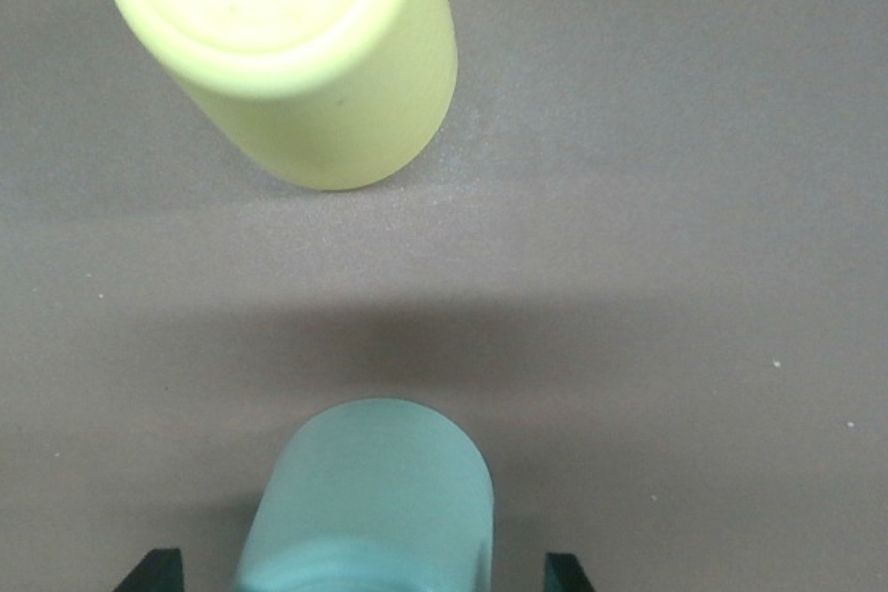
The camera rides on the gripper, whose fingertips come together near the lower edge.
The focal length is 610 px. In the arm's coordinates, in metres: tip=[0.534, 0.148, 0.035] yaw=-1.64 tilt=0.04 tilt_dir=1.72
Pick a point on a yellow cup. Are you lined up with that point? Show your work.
Yellow cup: at (320, 65)
Spot straight below the gripper: (370, 568)
Gap right in the picture ≈ -0.001 m
Gap up in the picture ≈ 0.116 m
Picture right, in the arm's axes = (cos(yaw), sin(yaw)) = (cos(-1.64), sin(-1.64)) = (-0.069, -0.998)
Picture up, in the arm's axes = (-sin(yaw), cos(yaw)) = (0.998, -0.069)
Move = gap right * picture right + gap up * picture up = -0.001 * (-0.069, -0.998) + 0.116 * (0.998, -0.069) = (0.116, -0.007) m
Target = tip + move = (0.534, 0.148) + (0.116, -0.007) = (0.650, 0.141) m
Distance to move = sqrt(0.116^2 + (-0.007)^2) = 0.116 m
Lined up (within 0.02 m)? 0.116 >= 0.02, so no
